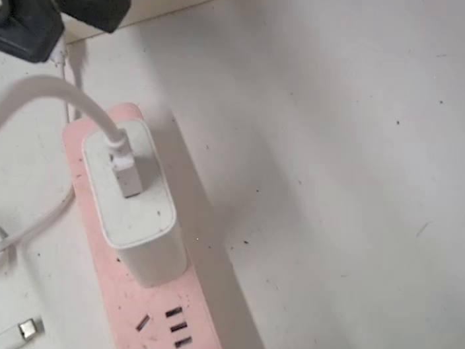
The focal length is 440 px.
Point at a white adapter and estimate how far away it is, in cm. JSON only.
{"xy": [139, 221], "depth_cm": 15.1}
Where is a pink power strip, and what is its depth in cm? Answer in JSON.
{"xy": [160, 320], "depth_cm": 19.6}
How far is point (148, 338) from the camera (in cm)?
19.4
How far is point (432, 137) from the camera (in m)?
0.249
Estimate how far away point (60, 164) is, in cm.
26.0
